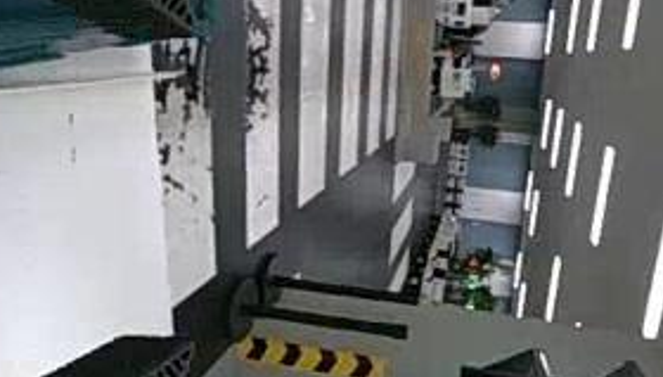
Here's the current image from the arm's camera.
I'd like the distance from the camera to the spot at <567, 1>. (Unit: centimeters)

The camera is 1048.7 cm from the spot at <567, 1>.

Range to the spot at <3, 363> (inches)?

It's roughly 20.2 in from the lens.

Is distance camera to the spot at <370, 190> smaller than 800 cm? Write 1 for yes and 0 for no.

1

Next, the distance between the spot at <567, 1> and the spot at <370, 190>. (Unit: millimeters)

Just about 7923 mm.

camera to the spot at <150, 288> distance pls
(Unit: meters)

Looks like 0.718 m.

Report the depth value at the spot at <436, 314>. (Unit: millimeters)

Its depth is about 3104 mm.

